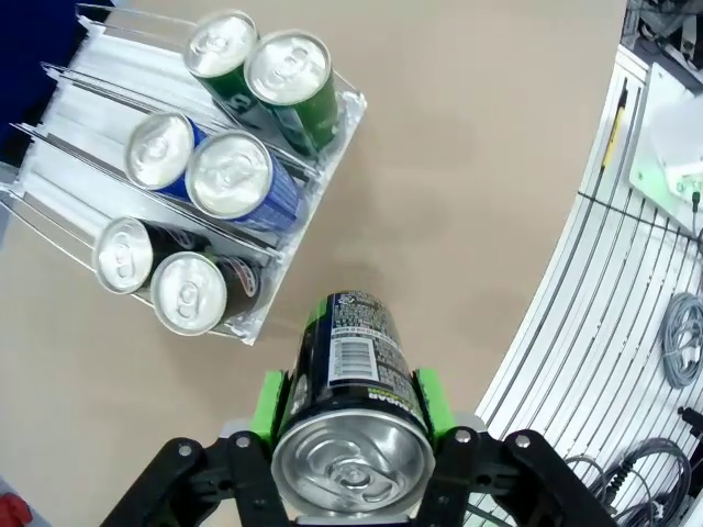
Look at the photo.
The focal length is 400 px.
How far back from the lens is the can near (x=352, y=362)? Use cm. No need to be exact. That's 13 cm.
What's the camera's distance to the spot at pixel (x=591, y=184)? Use cm. No need to be exact. Roughly 47 cm from the viewpoint.
Of the spot at pixel (x=289, y=93) and the spot at pixel (x=237, y=383), which lies nearer to the camera? The spot at pixel (x=289, y=93), I think.
Camera distance of the spot at pixel (x=367, y=57)? Use cm. No need to be exact. The depth is 35 cm.
